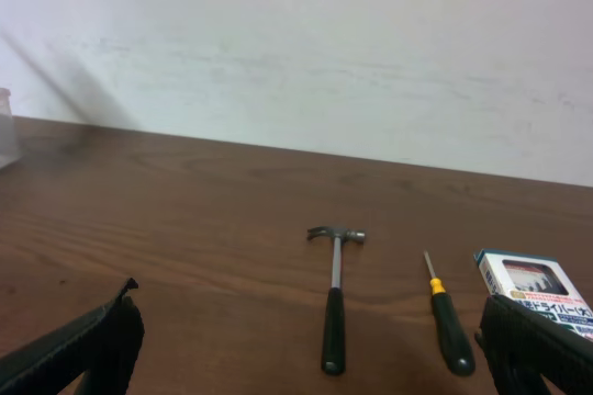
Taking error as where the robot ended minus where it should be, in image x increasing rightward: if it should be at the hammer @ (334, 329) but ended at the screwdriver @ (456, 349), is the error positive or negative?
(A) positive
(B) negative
(A) positive
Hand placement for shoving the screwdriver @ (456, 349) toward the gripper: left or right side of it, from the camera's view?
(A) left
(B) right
(B) right
